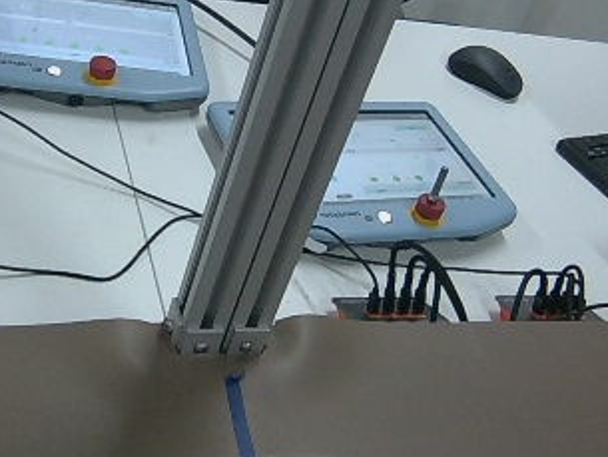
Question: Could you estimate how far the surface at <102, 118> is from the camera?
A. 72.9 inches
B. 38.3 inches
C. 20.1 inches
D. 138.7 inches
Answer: B

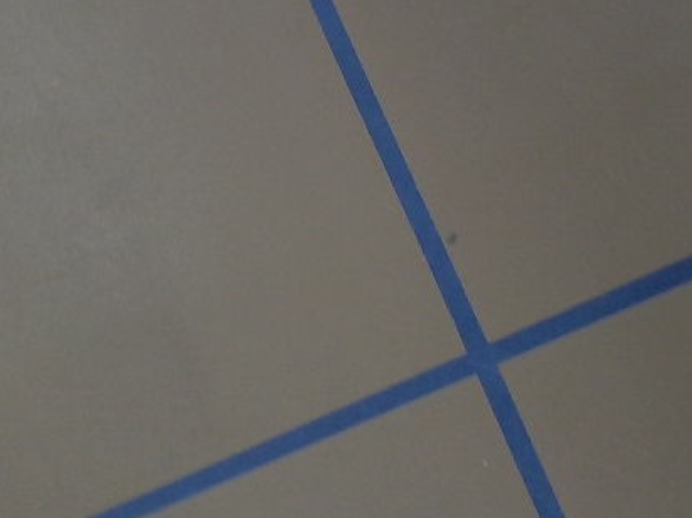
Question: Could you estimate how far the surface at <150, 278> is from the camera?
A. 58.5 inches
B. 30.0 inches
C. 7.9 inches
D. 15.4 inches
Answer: D

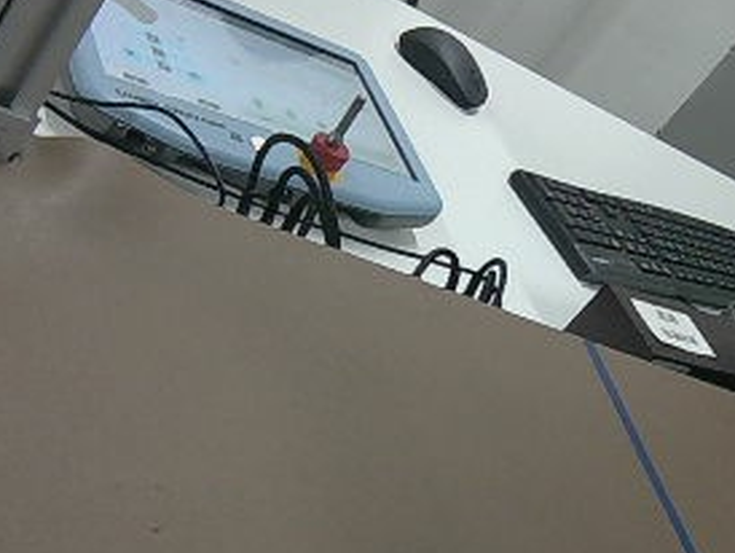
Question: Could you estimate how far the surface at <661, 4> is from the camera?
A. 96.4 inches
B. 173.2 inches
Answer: A

